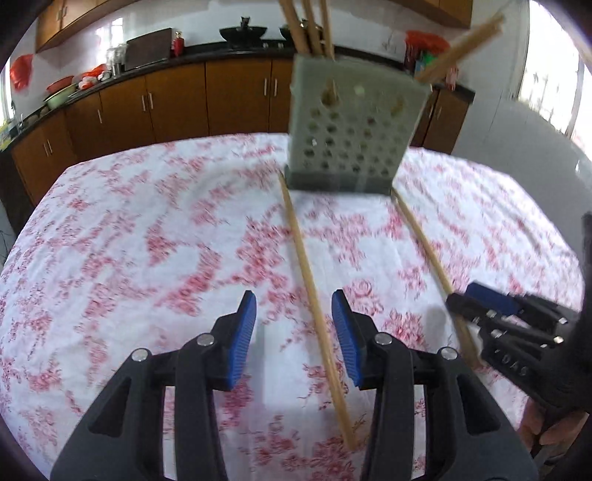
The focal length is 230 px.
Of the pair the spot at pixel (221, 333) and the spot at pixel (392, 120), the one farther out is the spot at pixel (392, 120).
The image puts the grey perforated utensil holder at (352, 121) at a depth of 18.8 cm.
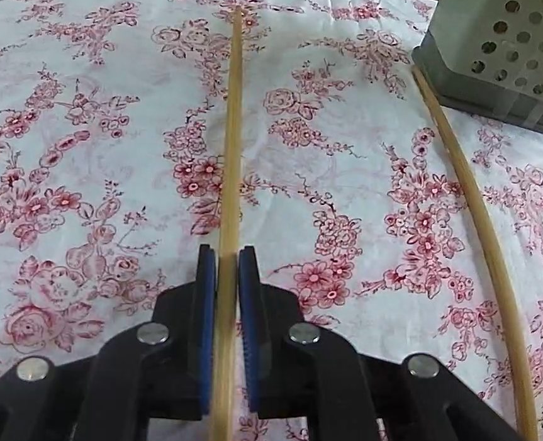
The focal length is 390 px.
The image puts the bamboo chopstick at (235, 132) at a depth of 16.2 cm.
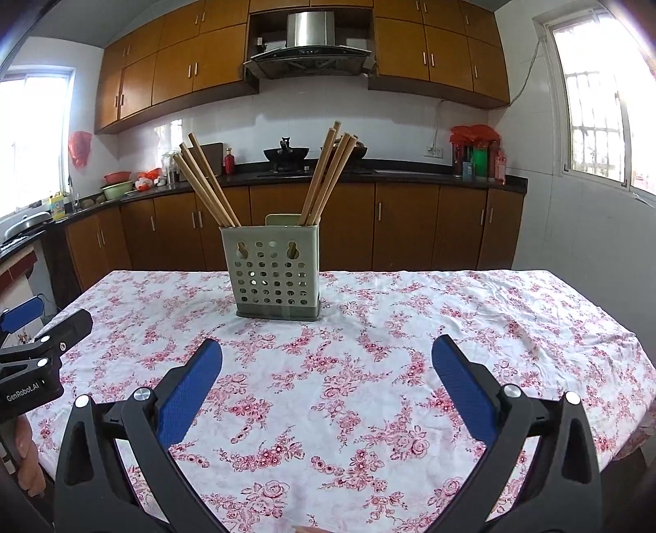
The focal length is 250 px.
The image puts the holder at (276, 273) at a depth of 34.3 cm.
